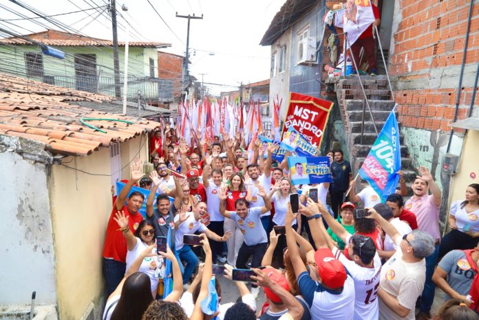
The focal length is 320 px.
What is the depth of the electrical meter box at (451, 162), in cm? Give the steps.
Edges: (452, 154), (447, 174)
Physical size: about 34.2 cm
Apparent size = sqrt((452 - 447)^2 + (174 - 154)^2) = 21 px
Depth = focal length * physical size / apparent size = 320 * 34.2 / 21 = 521.1 cm
